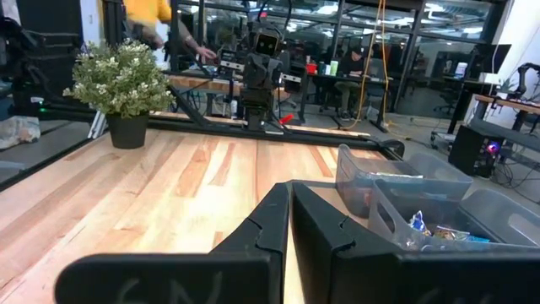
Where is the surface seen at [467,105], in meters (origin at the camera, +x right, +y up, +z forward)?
(2.898, 0.636, 3.954)

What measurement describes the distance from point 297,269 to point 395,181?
0.20 m

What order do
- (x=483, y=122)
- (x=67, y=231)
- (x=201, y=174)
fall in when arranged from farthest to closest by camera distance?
(x=483, y=122) → (x=201, y=174) → (x=67, y=231)

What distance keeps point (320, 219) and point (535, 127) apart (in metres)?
4.62

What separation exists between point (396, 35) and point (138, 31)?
4107 millimetres

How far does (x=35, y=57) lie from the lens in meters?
0.65

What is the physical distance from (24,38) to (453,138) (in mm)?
4591

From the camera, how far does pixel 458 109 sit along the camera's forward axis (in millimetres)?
4021

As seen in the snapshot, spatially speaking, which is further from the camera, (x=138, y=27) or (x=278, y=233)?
(x=138, y=27)

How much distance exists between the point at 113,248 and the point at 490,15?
587.7 centimetres

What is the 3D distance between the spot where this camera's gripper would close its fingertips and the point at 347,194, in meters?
0.39

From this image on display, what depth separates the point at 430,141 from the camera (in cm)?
394.0

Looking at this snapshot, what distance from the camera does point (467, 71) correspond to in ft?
12.69

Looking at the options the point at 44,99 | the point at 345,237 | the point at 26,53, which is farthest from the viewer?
the point at 44,99

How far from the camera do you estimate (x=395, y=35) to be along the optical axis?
4444mm

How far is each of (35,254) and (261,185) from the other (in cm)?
32.7

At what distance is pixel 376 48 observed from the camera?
4.39 metres

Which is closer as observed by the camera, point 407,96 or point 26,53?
point 26,53

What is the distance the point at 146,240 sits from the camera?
340 millimetres

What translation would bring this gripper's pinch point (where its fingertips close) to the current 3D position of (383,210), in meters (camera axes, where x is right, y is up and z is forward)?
(0.135, -0.059, 0.238)

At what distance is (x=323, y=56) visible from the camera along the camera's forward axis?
4.46m

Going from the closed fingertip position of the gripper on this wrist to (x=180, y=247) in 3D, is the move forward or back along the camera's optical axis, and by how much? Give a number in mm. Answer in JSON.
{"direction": "forward", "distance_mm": 225}

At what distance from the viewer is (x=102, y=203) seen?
39.9cm

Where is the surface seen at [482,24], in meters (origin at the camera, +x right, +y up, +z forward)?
(3.427, 1.999, 4.357)

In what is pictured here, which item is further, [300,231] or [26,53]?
[26,53]

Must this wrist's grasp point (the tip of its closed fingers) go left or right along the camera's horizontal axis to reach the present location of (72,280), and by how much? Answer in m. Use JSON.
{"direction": "left", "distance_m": 0.035}

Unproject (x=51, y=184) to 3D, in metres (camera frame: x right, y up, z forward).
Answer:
(-0.344, -0.055, 0.430)
